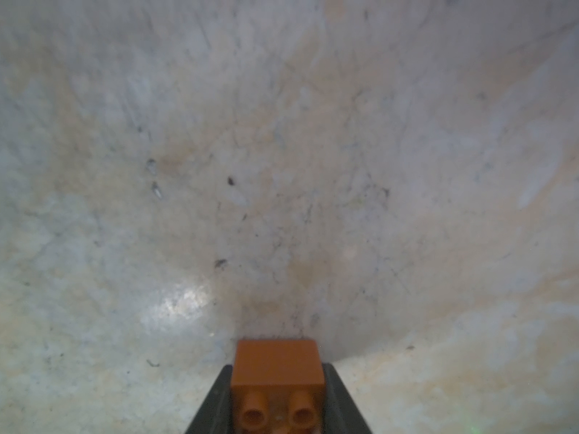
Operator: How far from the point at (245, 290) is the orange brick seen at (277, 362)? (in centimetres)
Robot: 2.5 cm
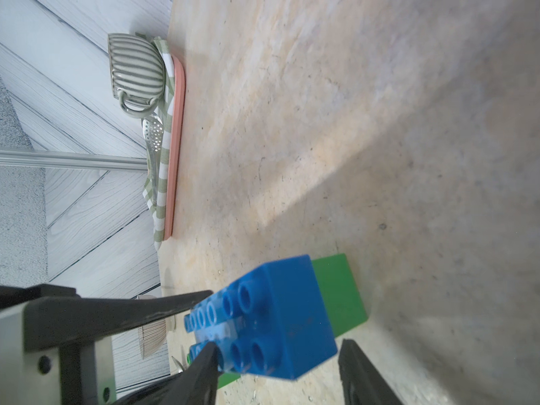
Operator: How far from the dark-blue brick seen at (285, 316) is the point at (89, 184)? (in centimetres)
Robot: 87.5 cm
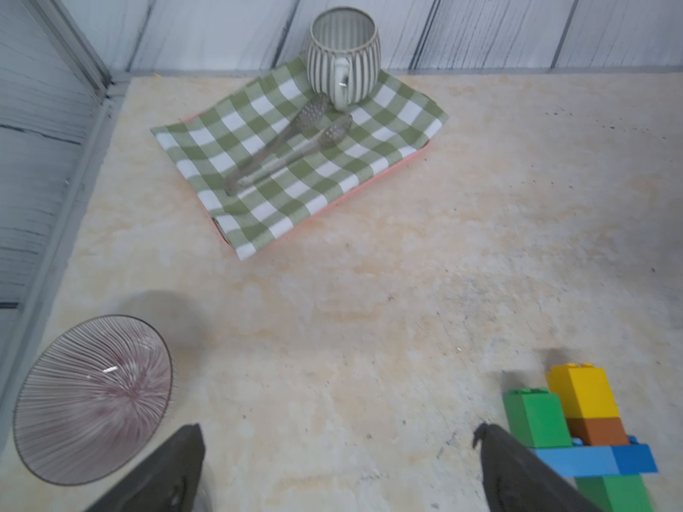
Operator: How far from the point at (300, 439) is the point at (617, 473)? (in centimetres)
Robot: 25.3 cm
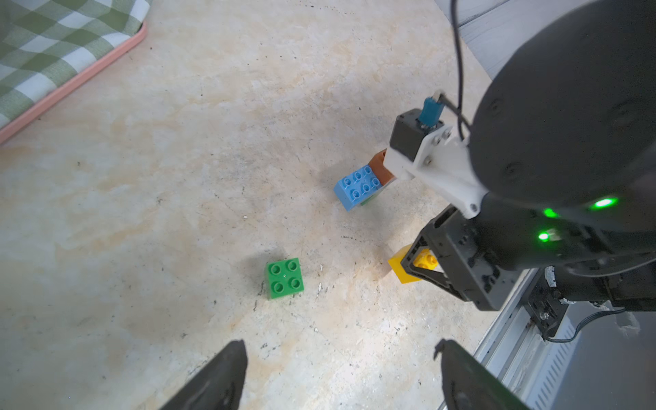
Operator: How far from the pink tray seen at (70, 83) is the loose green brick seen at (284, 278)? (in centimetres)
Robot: 28.1 cm
